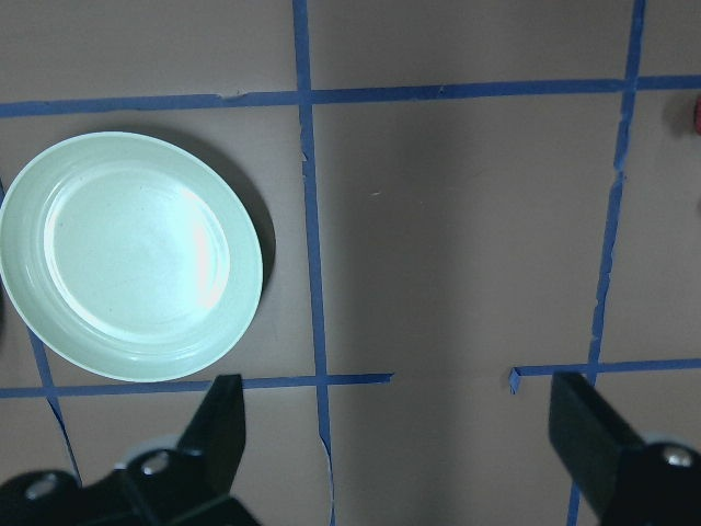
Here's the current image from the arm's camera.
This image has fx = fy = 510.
<question>20 cm — is the spot at (675, 502) closer than that to the camera?</question>
<answer>Yep.</answer>
<question>From this vantage point, how far off is the spot at (611, 390)?</question>
<answer>46.0 cm.</answer>
<question>how far away is the spot at (242, 58) from the camera in this shot</question>
<answer>36.4 cm.</answer>
<question>From this vantage point, how far off is the spot at (71, 259)?</question>
<answer>40.2 cm.</answer>
<question>Taking depth into account, what's the distance between the spot at (242, 58) and the spot at (675, 502)?</question>
<answer>36.1 cm.</answer>
<question>Tell me how far into the scene the spot at (579, 163) sits, measured from the camera.</question>
<answer>39.3 cm.</answer>
<question>For this image, is the camera closer to the spot at (41, 358) or not, when compared with the spot at (501, 16)?</question>
<answer>Nope.</answer>
<question>Could you work out the distance between the spot at (41, 358) and the spot at (501, 16)?</question>
<answer>45.8 cm.</answer>
